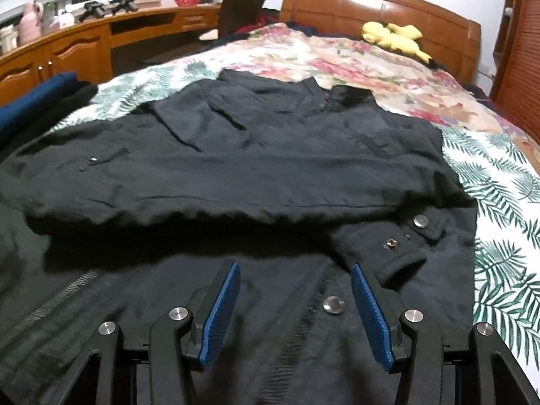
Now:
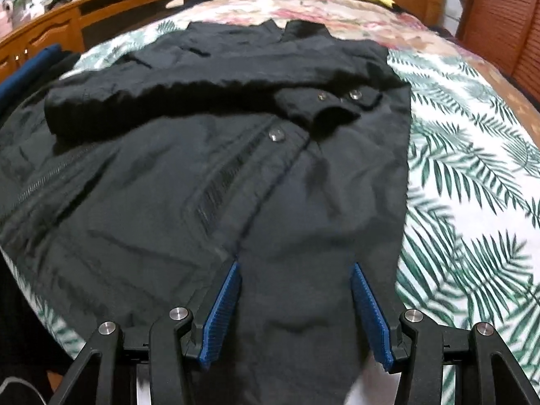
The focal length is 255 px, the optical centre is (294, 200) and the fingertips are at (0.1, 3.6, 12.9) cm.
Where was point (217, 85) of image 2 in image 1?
[259, 220]
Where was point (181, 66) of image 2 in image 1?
[209, 162]
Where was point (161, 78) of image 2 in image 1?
[180, 194]
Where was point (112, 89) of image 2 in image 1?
[113, 201]
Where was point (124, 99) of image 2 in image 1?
[128, 226]
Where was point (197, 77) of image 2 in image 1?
[230, 203]
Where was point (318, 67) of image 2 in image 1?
[384, 189]
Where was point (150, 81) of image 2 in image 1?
[164, 198]
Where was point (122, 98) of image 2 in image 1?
[125, 224]
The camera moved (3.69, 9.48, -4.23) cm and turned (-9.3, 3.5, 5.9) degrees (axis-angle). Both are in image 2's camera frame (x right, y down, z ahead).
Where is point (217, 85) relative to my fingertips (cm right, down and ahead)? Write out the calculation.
Same point in image 1: (259, 220)
Lens distortion: too large to triangulate
Depth ≈ 21.2 cm
Right of the camera ≈ -7.1 cm
Down from the camera ≈ -10.7 cm
From the fingertips = (right, down, depth) − fingertips = (-7.1, -10.7, 21.2) − (0.1, 3.6, 12.9) = (-7.2, -14.3, 8.3) cm
If I closed now, would that point be between the fingertips? no
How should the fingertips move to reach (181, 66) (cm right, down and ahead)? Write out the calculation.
Same point in image 1: (209, 162)
Lens distortion: too large to triangulate
Depth ≈ 23.6 cm
Right of the camera ≈ -12.6 cm
Down from the camera ≈ -14.9 cm
From the fingertips = (right, down, depth) − fingertips = (-12.6, -14.9, 23.6) − (0.1, 3.6, 12.9) = (-12.7, -18.5, 10.7) cm
If I closed now, would that point be between the fingertips? no
